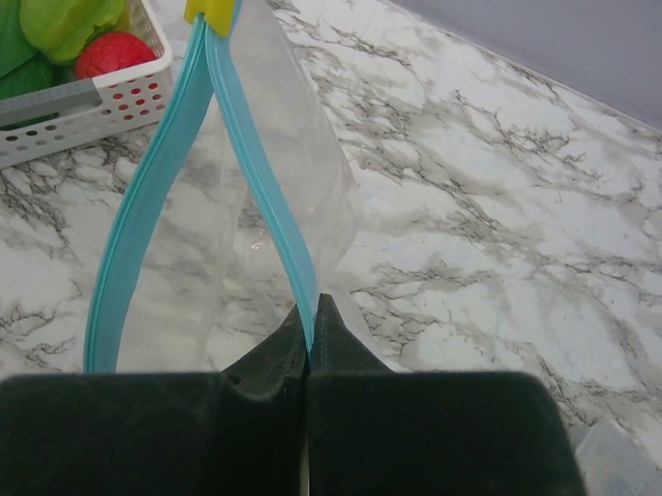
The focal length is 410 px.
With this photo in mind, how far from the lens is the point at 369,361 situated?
3.39 inches

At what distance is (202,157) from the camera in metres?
0.389

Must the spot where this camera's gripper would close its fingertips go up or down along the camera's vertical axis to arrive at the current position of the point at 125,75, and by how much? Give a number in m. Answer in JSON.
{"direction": "up", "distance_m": 0.154}

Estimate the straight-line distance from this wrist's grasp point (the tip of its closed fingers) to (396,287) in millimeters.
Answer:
246

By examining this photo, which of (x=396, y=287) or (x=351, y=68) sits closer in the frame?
(x=396, y=287)

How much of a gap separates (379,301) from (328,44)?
29.8cm

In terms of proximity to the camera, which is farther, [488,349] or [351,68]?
[351,68]

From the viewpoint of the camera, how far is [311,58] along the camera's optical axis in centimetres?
45.1

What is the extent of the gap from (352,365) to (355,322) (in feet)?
0.941

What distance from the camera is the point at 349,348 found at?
0.094 metres

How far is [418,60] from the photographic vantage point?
1.569 ft

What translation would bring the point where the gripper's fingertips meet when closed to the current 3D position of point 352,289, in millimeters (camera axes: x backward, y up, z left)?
(-228, -17, -23)

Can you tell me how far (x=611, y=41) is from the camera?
1.483 feet

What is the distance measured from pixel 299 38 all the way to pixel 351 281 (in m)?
0.285

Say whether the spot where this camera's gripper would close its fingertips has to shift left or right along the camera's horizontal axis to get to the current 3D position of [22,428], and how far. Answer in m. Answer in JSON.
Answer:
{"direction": "left", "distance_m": 0.019}

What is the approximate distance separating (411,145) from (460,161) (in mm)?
58

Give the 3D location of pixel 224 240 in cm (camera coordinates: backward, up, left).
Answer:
(-37.0, 0.9, 9.9)

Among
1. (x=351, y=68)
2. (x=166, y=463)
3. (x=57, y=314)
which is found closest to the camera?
(x=166, y=463)

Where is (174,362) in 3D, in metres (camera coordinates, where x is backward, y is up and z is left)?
(-0.331, -0.092, 0.131)

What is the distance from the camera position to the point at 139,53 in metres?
0.340

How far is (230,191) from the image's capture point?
0.385 m

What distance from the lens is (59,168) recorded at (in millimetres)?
363

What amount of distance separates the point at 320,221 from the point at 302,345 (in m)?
0.294

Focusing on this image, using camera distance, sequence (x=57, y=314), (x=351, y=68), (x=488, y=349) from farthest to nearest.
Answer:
(x=351, y=68)
(x=488, y=349)
(x=57, y=314)

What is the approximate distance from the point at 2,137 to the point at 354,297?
315 mm

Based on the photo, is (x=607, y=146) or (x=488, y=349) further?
(x=607, y=146)

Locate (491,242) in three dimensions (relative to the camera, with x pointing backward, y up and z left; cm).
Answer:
(-41.9, 0.8, -16.4)
